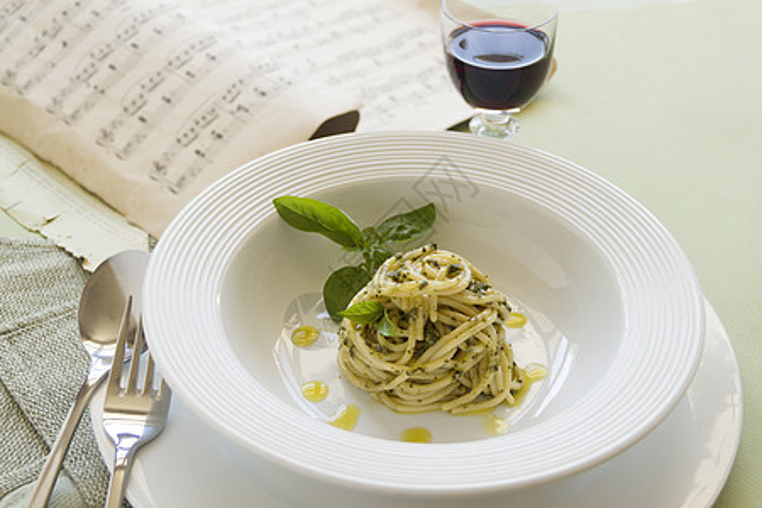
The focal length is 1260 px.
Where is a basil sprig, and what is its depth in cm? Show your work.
Pixel: (353, 241)
Edges: (278, 214), (427, 231)
Size in the image = sqrt((427 - 278)^2 + (231 - 214)^2) = 150 px
True size ≈ 7.6 cm
Depth = focal length * true size / size in the image = 1260 * 7.6 / 150 = 63.8 cm
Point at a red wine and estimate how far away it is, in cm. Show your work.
Pixel: (498, 63)
Edges: (447, 63), (549, 65)
Size in the image = sqrt((549 - 447)^2 + (65 - 63)^2) = 102 px
True size ≈ 5.5 cm
Depth = focal length * true size / size in the image = 1260 * 5.5 / 102 = 67.9 cm
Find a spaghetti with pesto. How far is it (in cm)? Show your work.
Pixel: (432, 337)
Edges: (356, 295), (520, 386)
Size in the image = sqrt((520 - 356)^2 + (386 - 295)^2) = 188 px
True size ≈ 9.0 cm
Depth = focal length * true size / size in the image = 1260 * 9.0 / 188 = 60.3 cm
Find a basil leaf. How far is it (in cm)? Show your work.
Pixel: (319, 220)
Edges: (273, 200), (361, 237)
Size in the image = sqrt((361 - 273)^2 + (237 - 200)^2) = 95 px
True size ≈ 4.8 cm
Depth = focal length * true size / size in the image = 1260 * 4.8 / 95 = 63.7 cm
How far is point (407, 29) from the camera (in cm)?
92.1
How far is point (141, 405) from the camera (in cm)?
57.5
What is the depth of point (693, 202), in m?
0.736
